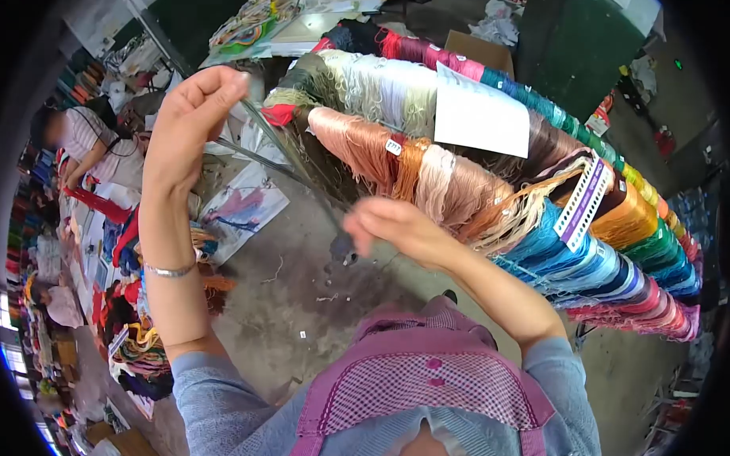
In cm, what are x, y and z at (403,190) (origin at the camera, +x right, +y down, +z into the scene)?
(8.9, -8.6, 55.4)

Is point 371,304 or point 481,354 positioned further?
point 371,304

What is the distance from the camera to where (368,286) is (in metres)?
1.340

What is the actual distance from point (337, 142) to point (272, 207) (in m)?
1.136

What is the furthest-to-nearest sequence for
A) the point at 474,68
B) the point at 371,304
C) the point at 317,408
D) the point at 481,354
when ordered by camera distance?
the point at 371,304, the point at 474,68, the point at 481,354, the point at 317,408

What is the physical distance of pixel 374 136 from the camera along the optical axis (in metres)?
0.459

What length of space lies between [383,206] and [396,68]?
0.371 metres

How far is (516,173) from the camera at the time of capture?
20.89 inches

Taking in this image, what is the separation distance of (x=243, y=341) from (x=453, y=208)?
1423 mm

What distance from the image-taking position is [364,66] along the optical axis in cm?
47.5

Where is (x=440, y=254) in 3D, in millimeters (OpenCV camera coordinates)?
(88, 30, 278)

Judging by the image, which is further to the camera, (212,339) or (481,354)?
(212,339)

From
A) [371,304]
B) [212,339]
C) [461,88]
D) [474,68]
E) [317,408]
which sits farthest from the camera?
[371,304]

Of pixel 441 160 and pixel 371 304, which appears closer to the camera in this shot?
pixel 441 160

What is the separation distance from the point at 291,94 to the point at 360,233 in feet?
1.264

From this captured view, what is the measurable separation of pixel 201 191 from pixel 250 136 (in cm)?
60.8

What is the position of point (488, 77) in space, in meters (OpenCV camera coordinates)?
(0.342, -0.414, 0.524)

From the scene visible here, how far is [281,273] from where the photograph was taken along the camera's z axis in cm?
138.2

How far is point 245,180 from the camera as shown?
1.546 metres

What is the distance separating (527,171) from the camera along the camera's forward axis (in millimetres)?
509

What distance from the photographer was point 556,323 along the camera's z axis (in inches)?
10.07

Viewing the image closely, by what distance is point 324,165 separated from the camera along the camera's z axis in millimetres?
642

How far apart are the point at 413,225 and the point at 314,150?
412 millimetres
